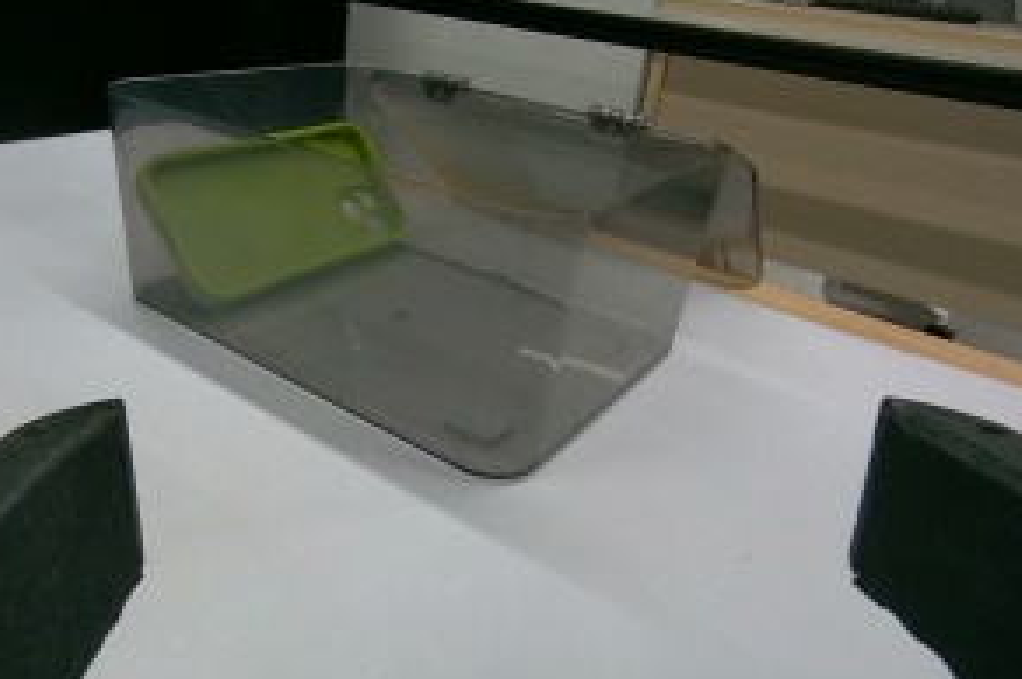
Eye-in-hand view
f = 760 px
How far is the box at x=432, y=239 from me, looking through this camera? approx. 0.242 m
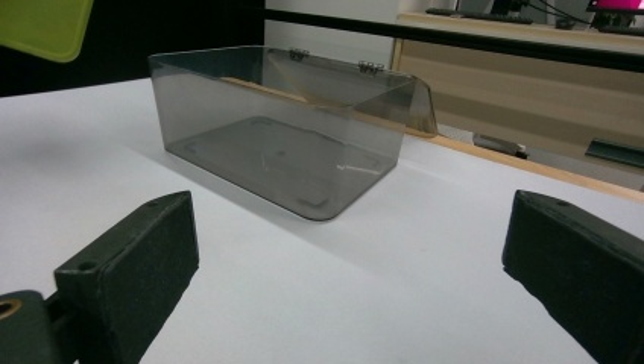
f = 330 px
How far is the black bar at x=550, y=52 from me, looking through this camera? approx. 0.908 m
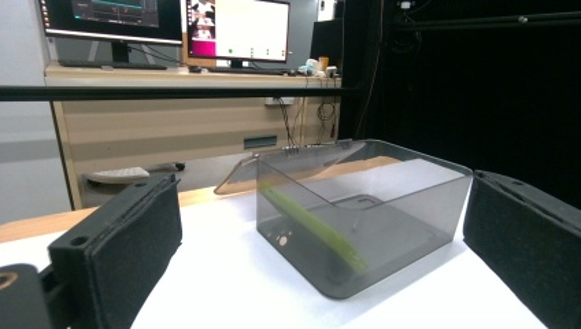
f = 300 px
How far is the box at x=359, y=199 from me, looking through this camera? approx. 0.494 m
